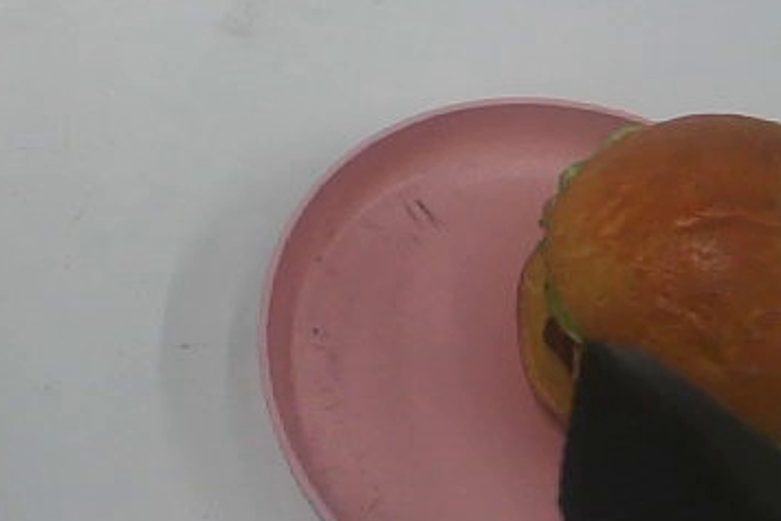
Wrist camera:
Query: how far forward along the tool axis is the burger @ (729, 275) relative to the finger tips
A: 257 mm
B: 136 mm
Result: B
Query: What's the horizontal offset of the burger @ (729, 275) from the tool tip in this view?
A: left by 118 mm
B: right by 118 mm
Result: B
